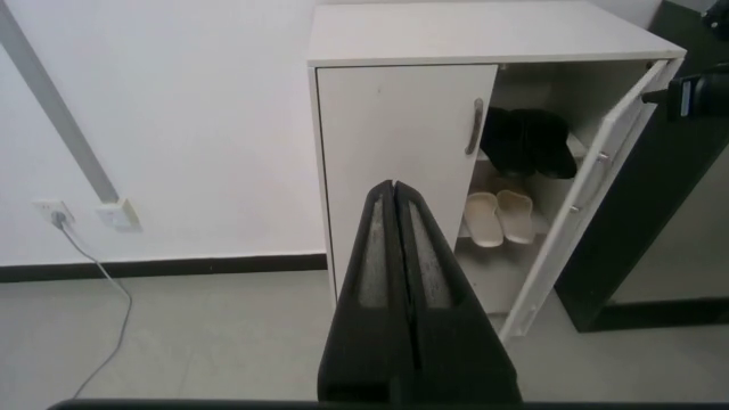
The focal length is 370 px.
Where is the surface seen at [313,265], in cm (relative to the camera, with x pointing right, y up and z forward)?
(-14.4, -16.6, 112.4)

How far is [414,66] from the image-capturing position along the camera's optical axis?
46.8 centimetres

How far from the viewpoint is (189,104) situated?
77.4cm

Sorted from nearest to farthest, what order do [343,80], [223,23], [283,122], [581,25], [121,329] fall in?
[343,80] < [581,25] < [223,23] < [283,122] < [121,329]

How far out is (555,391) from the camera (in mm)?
904

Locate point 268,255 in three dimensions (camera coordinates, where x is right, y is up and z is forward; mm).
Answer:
(-271, -131, 1087)

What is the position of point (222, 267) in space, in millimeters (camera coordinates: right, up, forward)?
(-410, -167, 1104)

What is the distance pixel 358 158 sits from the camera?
0.552m

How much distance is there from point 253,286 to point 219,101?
0.550 metres

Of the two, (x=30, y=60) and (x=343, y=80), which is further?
(x=30, y=60)

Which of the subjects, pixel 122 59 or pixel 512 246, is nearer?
pixel 122 59

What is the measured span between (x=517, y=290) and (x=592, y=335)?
10.93 inches

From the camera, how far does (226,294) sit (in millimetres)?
1078

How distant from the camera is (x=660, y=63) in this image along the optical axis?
499 millimetres

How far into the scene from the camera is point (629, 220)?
0.782 m

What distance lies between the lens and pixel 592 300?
910 mm

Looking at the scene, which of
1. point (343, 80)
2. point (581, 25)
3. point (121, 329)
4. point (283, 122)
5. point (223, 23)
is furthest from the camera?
point (121, 329)

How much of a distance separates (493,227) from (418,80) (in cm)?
43.4

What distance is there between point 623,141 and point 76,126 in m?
1.038

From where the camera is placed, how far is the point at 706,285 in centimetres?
89.7

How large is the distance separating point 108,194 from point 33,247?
0.354 meters

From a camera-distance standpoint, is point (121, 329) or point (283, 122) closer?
point (283, 122)

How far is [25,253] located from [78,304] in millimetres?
201
